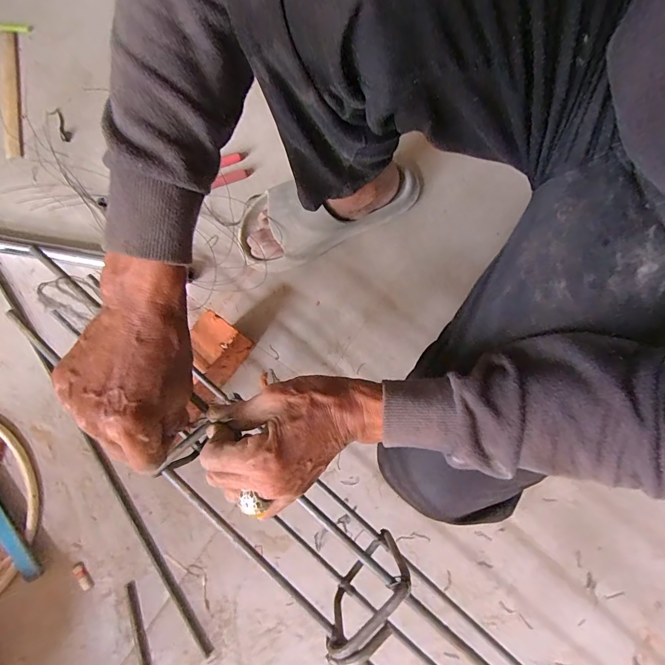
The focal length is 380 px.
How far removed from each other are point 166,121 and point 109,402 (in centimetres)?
17.5

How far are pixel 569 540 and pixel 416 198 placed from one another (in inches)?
19.89

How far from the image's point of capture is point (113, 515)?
1.610 feet

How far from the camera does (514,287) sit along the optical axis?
1.001ft

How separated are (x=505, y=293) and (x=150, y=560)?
522 mm

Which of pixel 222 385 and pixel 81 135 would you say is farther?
pixel 81 135

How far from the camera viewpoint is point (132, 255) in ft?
0.80

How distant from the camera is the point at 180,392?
270mm

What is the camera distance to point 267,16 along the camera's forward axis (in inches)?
6.40

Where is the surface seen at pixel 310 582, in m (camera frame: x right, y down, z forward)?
(-0.028, 0.314, 0.477)

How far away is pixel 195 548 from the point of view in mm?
485

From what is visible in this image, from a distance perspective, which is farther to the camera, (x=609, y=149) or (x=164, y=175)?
(x=609, y=149)

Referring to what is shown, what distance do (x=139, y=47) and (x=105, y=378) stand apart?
194mm

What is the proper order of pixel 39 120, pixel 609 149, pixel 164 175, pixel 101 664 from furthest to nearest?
pixel 39 120 → pixel 101 664 → pixel 609 149 → pixel 164 175

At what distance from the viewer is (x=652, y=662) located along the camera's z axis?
1.534ft

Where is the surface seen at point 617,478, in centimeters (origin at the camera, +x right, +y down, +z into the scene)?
(18.2, 9.3, 24.4)

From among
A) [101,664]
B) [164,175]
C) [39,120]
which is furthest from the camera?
[39,120]

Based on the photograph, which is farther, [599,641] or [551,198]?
[599,641]

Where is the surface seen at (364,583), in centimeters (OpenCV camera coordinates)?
(3.2, 25.3, 38.3)

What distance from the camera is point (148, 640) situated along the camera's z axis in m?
0.46

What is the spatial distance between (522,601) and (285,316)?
1.571 ft

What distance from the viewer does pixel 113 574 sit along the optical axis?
0.48 meters

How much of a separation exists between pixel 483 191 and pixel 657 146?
383mm
